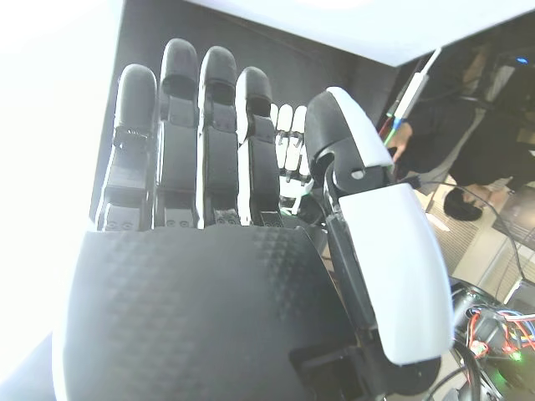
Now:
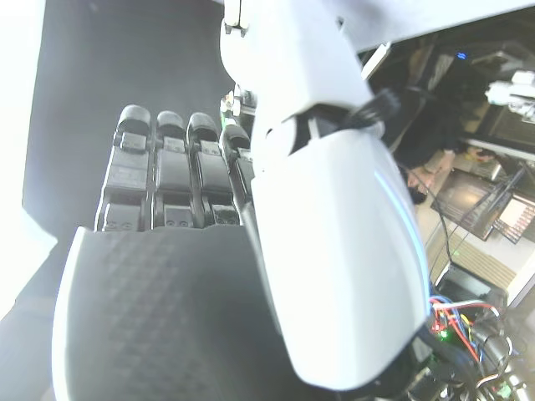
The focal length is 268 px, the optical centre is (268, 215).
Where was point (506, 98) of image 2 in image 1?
out of view
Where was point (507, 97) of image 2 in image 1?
out of view
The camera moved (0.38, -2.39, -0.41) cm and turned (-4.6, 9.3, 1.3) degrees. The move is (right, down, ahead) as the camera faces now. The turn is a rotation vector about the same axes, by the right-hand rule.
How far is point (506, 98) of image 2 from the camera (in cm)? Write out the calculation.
Match in image 1: out of view, so can't triangulate
Depth by eye: about 74.1 cm
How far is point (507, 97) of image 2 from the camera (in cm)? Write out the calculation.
Match in image 1: out of view, so can't triangulate
Depth by eye: about 73.5 cm
